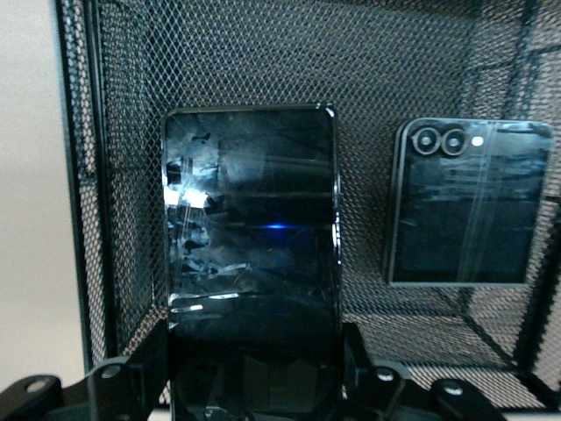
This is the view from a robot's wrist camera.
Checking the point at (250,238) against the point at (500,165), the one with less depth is the point at (250,238).
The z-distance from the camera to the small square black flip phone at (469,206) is 160 mm.
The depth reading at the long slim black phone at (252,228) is 131 mm.
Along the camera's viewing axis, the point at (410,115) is 283 mm out.
